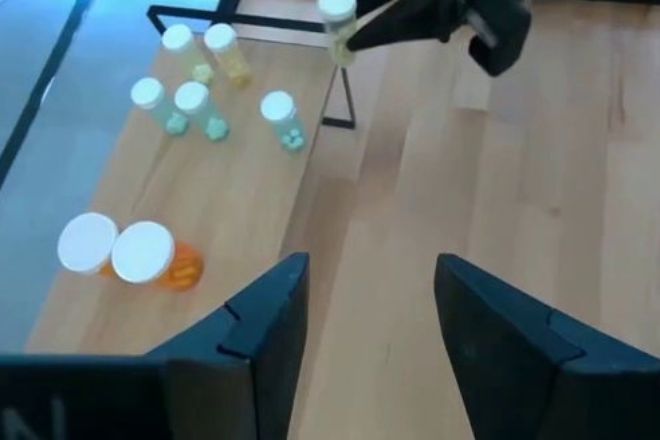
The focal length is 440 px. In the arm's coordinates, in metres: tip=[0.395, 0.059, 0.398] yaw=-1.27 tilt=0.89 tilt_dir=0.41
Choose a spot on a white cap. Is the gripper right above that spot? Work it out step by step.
White cap: pixel (86, 239)
Going straight down, the gripper lands at: (396, 413)
Error right in the picture ≈ -0.219 m
Error up in the picture ≈ 0.103 m
Picture right, in the arm's axes = (cos(yaw), sin(yaw)) = (cos(-1.27), sin(-1.27)) = (0.296, -0.955)
Picture up, in the arm's axes = (-sin(yaw), cos(yaw)) = (0.955, 0.296)
Move = error right × picture right + error up × picture up = -0.219 × (0.296, -0.955) + 0.103 × (0.955, 0.296) = (0.034, 0.240) m
Goal = tip + move = (0.395, 0.059) + (0.034, 0.240) = (0.429, 0.299) m
Length of the move = √(0.034² + 0.240²) = 0.242 m
Lined up (within 0.02 m)? 0.242 ≥ 0.02, so no
